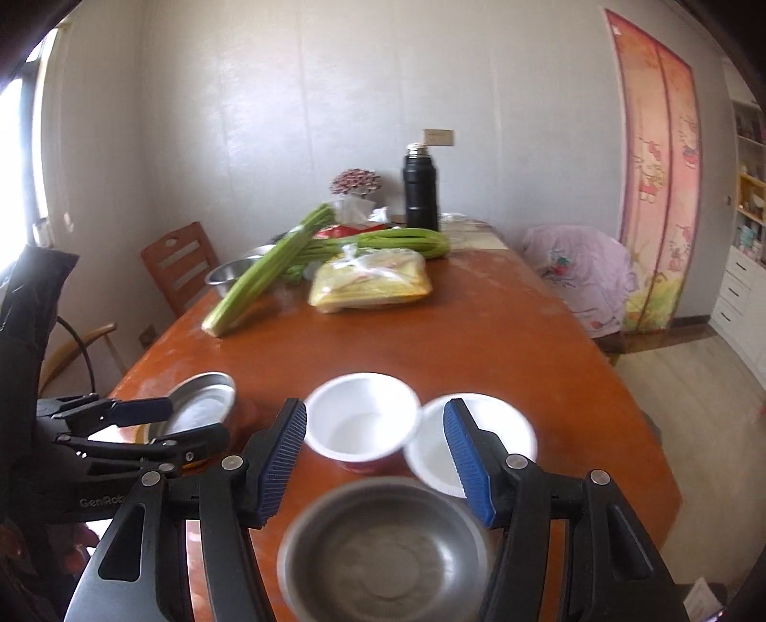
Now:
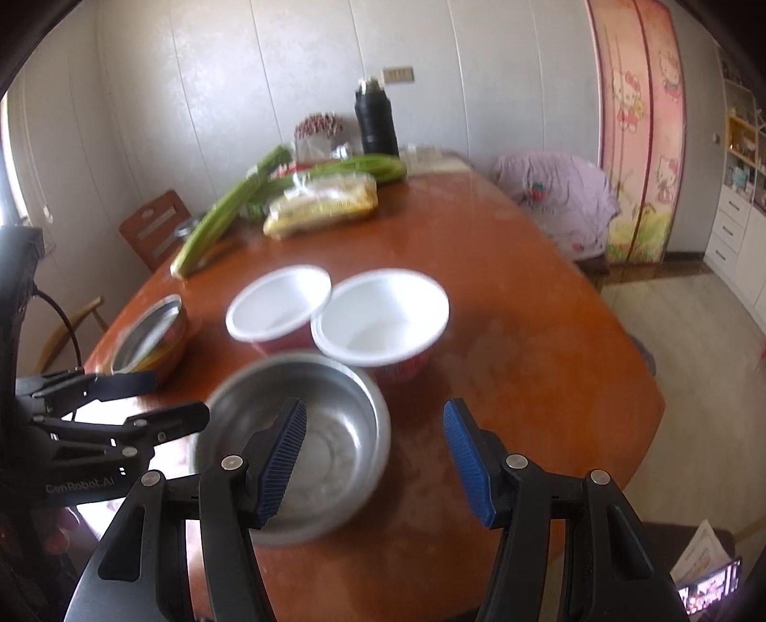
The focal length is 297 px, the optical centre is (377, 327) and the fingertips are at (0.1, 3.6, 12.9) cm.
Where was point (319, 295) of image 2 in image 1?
[404, 415]
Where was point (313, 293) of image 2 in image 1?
[391, 405]
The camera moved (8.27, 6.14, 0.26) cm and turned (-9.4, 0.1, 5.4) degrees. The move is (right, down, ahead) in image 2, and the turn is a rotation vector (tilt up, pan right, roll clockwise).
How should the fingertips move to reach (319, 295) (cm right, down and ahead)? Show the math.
In image 1: (404, 415)
Lens distortion: small
With the camera's turn undone = (404, 415) rotated by (9.4, -0.1, -5.4) degrees = (408, 361)
Parallax in x = 408 − 319 = 89 px
Pixels from centre = 408 − 377 = 31 px
Depth = (focal length × move right − pixels from centre × move ahead) ÷ parallax = (297 × 8.27 − 31 × 0.26) ÷ 89 = (2456.19 − 8.06) ÷ 89 = 2448.13 ÷ 89 = 27.5 cm
Right of the camera = (x − centre x) × depth ÷ focal length = (319 − 377) × 27.5 ÷ 297 = -5.4 cm
Down from the camera = (y − centre y) × depth ÷ focal length = (295 − 327) × 27.5 ÷ 297 = -3.0 cm
From the fingertips = (right, down, depth) − fingertips = (-5.4, -3.0, 27.5) − (0.1, 3.6, 12.9) = (-5.5, -6.6, 14.6) cm
Would the fingertips close on that exact spot? no
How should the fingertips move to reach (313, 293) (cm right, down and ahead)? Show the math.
In image 1: (391, 405)
Lens distortion: small
With the camera's turn undone = (391, 405) rotated by (9.4, -0.1, -5.4) degrees = (395, 353)
Parallax in x = 395 − 313 = 82 px
Pixels from centre = 395 − 377 = 18 px
Depth = (focal length × move right − pixels from centre × move ahead) ÷ parallax = (297 × 8.27 − 18 × 0.26) ÷ 82 = (2456.19 − 4.68) ÷ 82 = 2451.51 ÷ 82 = 29.9 cm
Right of the camera = (x − centre x) × depth ÷ focal length = (313 − 377) × 29.9 ÷ 297 = -6.4 cm
Down from the camera = (y − centre y) × depth ÷ focal length = (293 − 327) × 29.9 ÷ 297 = -3.4 cm
From the fingertips = (right, down, depth) − fingertips = (-6.4, -3.4, 29.9) − (0.1, 3.6, 12.9) = (-6.5, -7.0, 17.0) cm
Would the fingertips close on that exact spot? no
